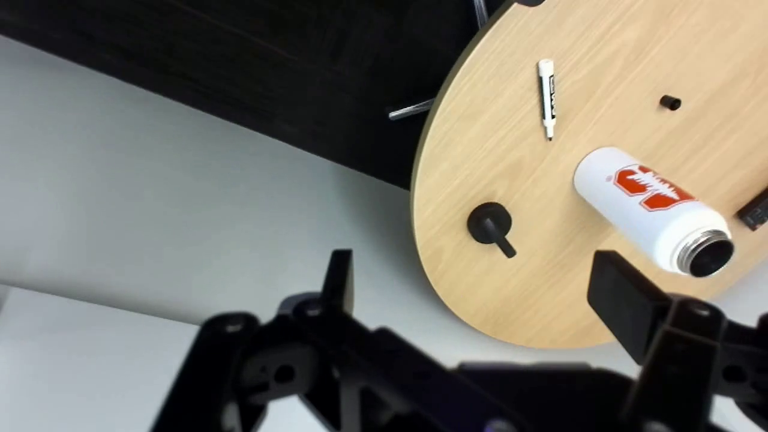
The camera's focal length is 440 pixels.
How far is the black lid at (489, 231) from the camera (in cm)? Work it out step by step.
Physical span: about 6.3 cm
Edges: (470, 234), (510, 228)
Span in pixels = sqrt((510 - 470)^2 + (234 - 228)^2) = 40 px
Distance from the camera = focal length * physical span / span in pixels = 440 * 6.3 / 40 = 69.3 cm
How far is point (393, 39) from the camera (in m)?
1.23
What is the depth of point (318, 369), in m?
0.12
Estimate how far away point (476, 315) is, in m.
0.82
